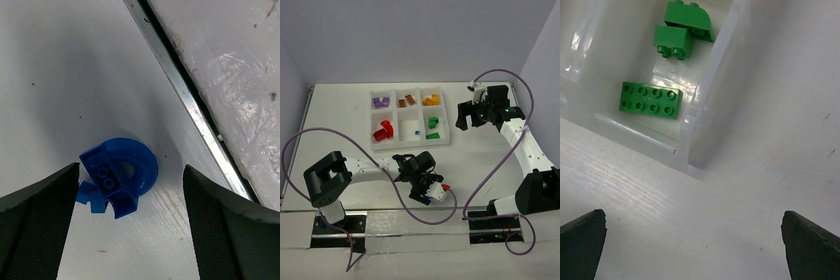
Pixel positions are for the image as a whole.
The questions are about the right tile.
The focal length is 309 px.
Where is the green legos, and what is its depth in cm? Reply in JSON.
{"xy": [650, 99], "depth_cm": 32.6}
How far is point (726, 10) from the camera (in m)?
0.31
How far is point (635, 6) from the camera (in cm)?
29.8
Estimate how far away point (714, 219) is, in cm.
33.5
